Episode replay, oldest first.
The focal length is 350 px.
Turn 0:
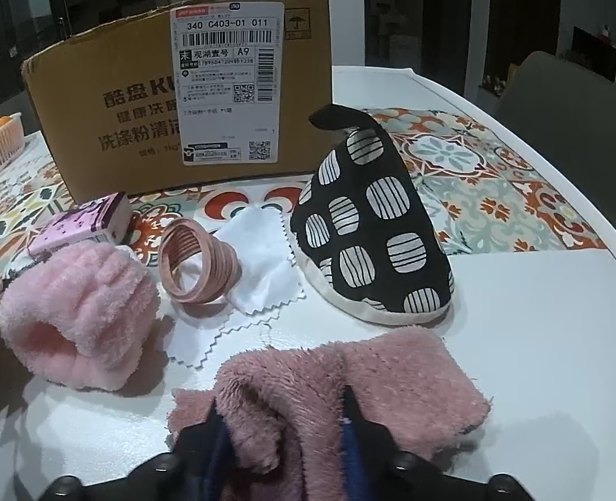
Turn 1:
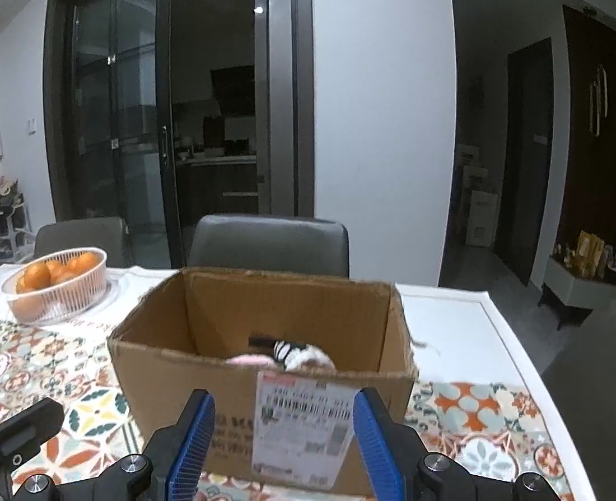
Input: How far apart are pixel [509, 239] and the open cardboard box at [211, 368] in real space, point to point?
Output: roughly 340 cm
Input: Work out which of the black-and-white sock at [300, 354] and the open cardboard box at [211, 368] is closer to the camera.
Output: the open cardboard box
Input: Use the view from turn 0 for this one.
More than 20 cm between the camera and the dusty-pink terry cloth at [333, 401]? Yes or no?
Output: no
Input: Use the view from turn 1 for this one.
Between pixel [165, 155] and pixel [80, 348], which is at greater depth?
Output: pixel [165, 155]
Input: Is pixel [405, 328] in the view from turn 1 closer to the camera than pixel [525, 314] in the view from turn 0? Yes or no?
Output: no
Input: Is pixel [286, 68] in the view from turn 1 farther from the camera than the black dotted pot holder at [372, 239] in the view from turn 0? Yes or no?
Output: yes
